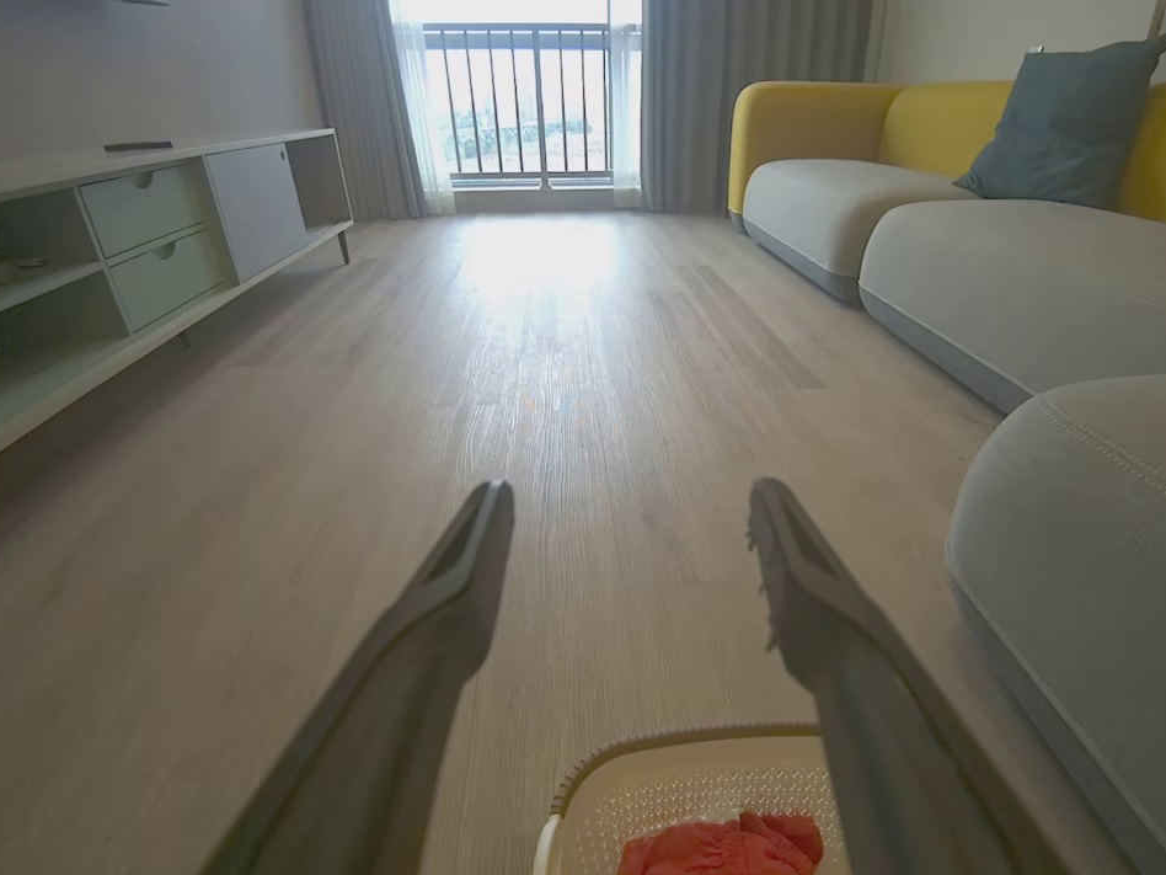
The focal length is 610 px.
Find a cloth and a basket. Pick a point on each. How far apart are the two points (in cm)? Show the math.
Cloth: at (759, 851), depth ≈ 46.6 cm
Basket: at (661, 779), depth ≈ 48.0 cm
Difference in the image plane ≈ 9.2 cm
Depth difference = 48.0 - 46.6 = 1.4 cm
Total distance = √(difference in the image plane² + depth difference²) = √(9.2² + 1.4²) = 9.3 cm
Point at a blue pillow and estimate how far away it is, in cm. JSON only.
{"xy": [1054, 158], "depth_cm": 146.5}
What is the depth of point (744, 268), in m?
2.203
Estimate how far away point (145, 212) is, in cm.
115.2
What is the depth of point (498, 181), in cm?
327.3
